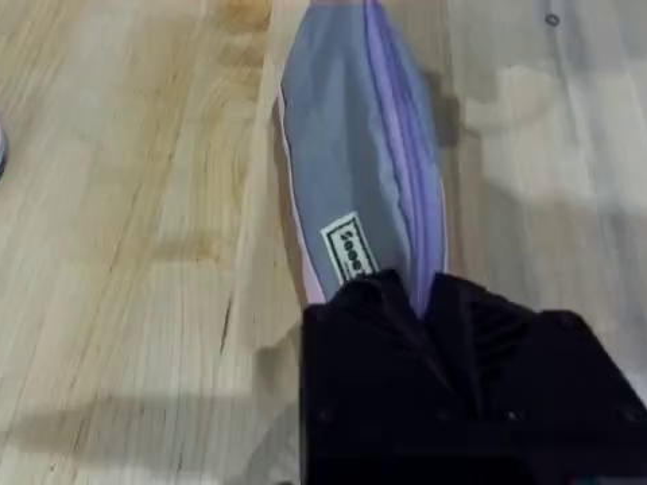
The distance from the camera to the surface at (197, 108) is 315 mm.
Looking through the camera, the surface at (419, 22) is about 385 mm away.
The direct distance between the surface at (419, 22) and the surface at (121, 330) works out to 311 mm.
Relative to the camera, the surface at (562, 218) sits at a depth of 328 mm.
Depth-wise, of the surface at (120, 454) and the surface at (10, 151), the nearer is the surface at (120, 454).
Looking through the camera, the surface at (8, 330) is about 237 mm away.
